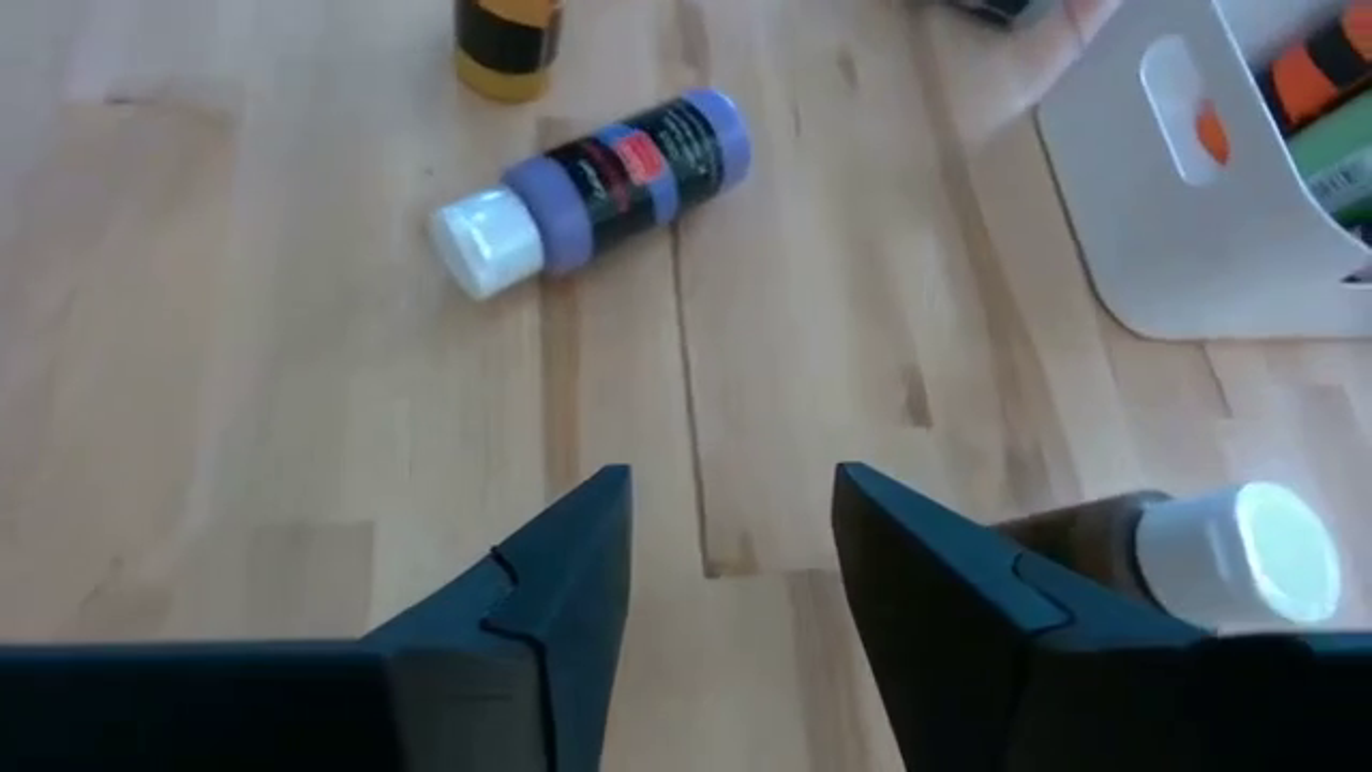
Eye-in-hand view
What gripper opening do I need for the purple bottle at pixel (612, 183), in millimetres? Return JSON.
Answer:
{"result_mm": 30}
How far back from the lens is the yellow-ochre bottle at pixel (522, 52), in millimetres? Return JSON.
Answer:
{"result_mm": 216}
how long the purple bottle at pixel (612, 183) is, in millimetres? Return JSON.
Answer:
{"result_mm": 101}
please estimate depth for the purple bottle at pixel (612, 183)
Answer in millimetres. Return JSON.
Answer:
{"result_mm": 197}
